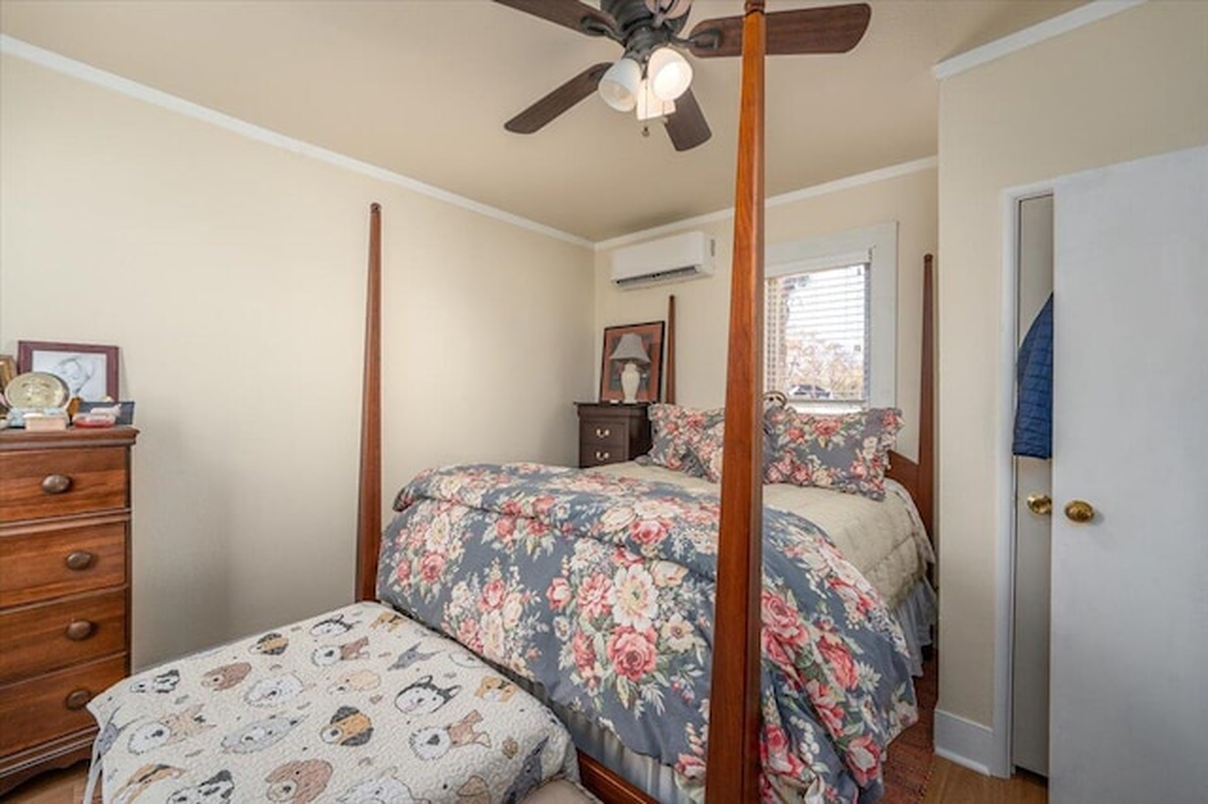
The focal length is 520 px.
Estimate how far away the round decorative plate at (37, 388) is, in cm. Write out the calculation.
Opposite edges: (4, 391), (69, 391)
True size ≈ 21.0 cm
Size in the image = 69 - 4 = 65 px
Depth = focal length · true size / size in the image = 520 · 21.0 / 65 = 168.0 cm
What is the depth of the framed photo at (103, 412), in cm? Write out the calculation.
Opposite edges: (75, 415), (134, 414)
True size ≈ 20.8 cm
Size in the image = √((134 - 75)² + (415 - 414)²) = 59 px
Depth = focal length · true size / size in the image = 520 · 20.8 / 59 = 183.3 cm
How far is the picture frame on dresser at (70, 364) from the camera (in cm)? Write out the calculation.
Opposite edges: (17, 368), (120, 374)
True size ≈ 38.1 cm
Size in the image = √((120 - 17)² + (374 - 368)²) = 103 px
Depth = focal length · true size / size in the image = 520 · 38.1 / 103 = 192.3 cm
